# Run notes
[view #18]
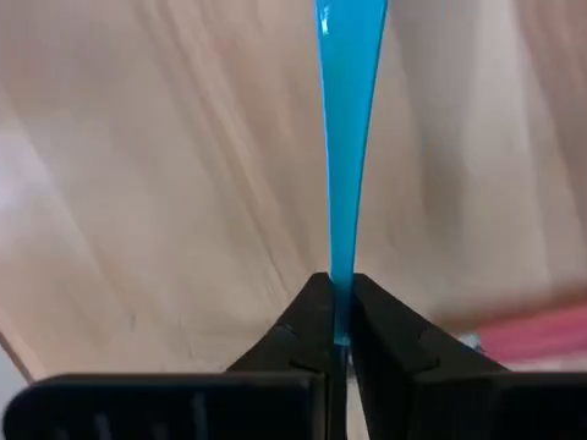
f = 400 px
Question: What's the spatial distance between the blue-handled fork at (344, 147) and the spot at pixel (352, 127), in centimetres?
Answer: 0.4 cm

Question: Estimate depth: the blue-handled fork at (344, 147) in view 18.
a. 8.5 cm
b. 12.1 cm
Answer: a

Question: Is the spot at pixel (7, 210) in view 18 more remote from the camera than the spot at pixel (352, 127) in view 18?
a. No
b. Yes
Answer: b

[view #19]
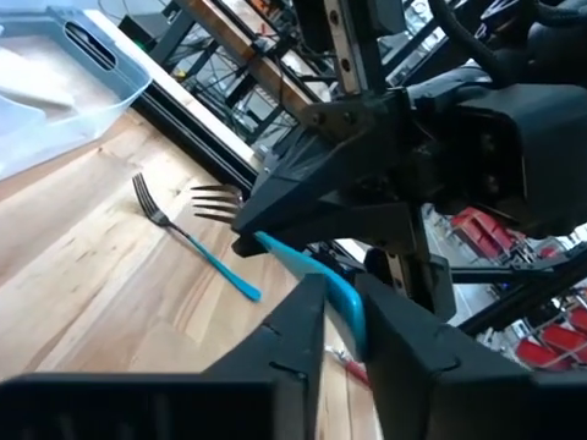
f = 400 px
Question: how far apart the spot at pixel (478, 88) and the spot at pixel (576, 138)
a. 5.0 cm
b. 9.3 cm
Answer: a

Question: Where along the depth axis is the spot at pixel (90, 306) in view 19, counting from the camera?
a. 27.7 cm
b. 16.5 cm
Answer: a

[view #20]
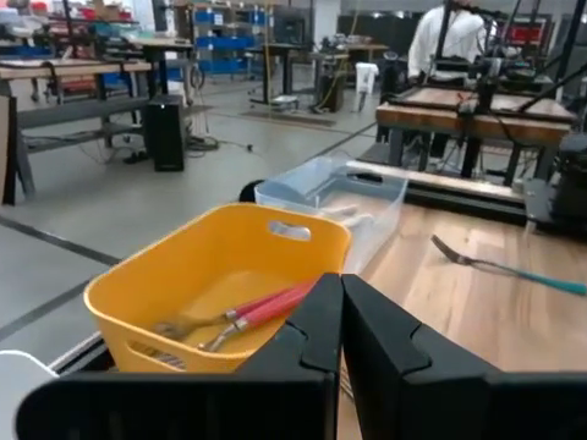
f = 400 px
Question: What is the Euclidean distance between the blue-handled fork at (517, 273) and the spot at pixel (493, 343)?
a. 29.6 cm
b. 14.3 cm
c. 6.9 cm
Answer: b

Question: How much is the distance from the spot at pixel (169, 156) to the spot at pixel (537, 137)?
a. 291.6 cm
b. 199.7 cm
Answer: a

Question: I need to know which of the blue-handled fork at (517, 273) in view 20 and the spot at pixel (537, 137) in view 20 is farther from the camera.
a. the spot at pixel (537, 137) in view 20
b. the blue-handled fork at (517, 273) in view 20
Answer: a

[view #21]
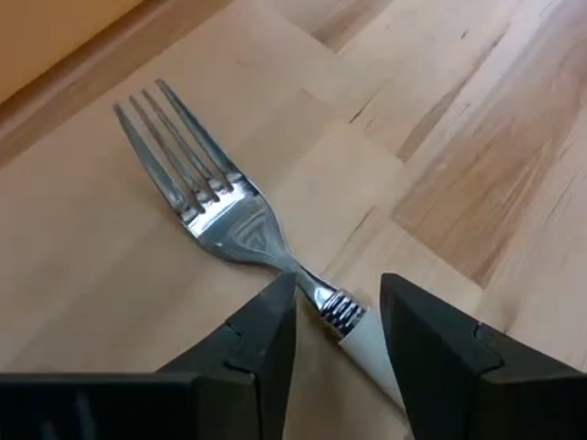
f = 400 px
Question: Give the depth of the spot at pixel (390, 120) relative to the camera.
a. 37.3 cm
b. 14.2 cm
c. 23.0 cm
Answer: b

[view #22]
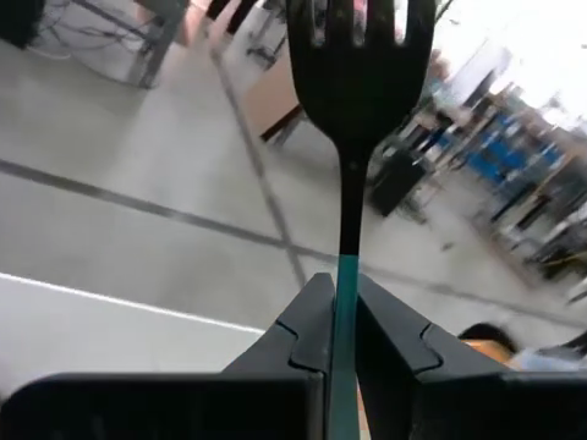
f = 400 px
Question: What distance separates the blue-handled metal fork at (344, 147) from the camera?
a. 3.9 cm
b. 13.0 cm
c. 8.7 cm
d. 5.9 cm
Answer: c

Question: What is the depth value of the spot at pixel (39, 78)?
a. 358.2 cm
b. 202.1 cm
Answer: b

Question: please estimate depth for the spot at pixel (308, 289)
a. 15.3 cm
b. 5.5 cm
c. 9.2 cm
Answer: c

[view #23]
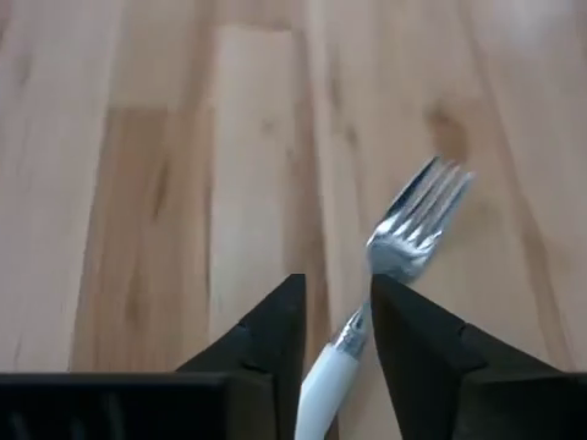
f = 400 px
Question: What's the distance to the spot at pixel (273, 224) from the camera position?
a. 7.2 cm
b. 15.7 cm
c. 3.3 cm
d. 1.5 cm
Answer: b

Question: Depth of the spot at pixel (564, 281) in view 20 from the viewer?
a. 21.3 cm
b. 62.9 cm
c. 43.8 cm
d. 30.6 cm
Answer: c

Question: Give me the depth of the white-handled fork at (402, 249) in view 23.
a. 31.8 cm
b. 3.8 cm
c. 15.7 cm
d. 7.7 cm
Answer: c

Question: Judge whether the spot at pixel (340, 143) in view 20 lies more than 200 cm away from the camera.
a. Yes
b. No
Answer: a

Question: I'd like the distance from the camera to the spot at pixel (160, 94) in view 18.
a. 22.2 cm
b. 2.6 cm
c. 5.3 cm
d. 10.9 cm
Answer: d

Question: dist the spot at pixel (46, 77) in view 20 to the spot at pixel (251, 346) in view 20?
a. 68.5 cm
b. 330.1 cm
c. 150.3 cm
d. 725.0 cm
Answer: b

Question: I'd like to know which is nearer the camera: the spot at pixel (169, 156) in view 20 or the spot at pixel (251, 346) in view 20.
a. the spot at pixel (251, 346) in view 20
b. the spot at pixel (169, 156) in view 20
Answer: a

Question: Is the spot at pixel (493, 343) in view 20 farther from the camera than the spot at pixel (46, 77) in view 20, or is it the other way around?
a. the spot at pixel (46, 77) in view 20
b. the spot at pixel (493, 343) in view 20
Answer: a

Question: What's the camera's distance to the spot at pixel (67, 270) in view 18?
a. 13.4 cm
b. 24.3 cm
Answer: a

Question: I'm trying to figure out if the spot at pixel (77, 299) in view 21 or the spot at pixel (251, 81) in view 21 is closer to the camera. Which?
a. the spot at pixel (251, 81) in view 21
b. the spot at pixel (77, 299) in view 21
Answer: b

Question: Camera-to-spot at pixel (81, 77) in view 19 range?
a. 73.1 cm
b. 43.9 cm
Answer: b

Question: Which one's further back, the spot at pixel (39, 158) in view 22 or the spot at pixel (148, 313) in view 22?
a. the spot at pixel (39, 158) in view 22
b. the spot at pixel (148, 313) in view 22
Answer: a

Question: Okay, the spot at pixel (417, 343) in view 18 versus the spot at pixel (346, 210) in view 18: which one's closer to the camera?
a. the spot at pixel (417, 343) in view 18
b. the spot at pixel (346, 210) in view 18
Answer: a

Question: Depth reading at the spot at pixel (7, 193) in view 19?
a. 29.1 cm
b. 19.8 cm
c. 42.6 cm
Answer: a

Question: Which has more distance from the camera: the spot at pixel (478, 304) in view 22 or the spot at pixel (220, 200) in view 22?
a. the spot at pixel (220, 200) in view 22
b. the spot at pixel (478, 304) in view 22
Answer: b

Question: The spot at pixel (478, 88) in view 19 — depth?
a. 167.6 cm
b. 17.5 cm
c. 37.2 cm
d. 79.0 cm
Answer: b

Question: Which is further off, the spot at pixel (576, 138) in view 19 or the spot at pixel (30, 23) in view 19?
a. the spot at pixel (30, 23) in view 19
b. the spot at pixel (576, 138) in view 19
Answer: a

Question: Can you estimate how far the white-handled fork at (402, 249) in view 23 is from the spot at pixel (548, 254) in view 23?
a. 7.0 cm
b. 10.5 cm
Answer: a

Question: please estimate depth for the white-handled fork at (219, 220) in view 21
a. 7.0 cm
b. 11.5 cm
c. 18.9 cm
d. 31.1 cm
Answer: b

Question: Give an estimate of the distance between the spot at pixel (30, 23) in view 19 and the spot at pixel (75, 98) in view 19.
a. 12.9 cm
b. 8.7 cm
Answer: b

